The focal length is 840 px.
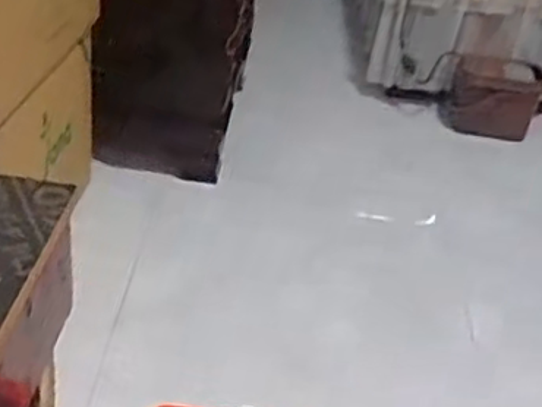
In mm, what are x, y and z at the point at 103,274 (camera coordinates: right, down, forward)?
(-447, 190, 2213)

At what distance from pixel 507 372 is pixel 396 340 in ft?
1.119

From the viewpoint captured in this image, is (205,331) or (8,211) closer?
(8,211)

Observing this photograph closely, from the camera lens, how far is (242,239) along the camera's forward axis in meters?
2.267

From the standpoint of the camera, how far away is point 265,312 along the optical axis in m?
2.133

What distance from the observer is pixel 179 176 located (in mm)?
2395

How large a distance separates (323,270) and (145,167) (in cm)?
56.8

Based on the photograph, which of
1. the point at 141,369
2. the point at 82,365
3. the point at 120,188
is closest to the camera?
the point at 82,365

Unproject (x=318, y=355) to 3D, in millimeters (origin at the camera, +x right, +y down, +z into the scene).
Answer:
(120, 389, 2179)

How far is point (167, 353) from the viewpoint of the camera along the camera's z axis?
1926mm

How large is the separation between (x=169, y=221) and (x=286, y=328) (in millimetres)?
487

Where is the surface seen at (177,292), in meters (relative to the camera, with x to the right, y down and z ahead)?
(-0.224, 0.214, 2.018)

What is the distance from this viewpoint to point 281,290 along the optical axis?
84.37 inches

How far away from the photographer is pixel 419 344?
230.9 cm

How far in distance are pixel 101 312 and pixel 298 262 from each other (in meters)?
0.527

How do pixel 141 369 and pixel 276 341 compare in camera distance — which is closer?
pixel 141 369

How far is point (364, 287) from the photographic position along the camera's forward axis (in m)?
2.259

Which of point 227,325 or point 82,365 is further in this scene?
point 227,325

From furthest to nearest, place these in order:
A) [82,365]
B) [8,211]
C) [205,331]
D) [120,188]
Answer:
[120,188] → [205,331] → [82,365] → [8,211]

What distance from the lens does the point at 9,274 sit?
21.28 inches

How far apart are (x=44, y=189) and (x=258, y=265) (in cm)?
158.1

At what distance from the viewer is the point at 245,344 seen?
2.083 meters

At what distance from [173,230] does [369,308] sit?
590 mm
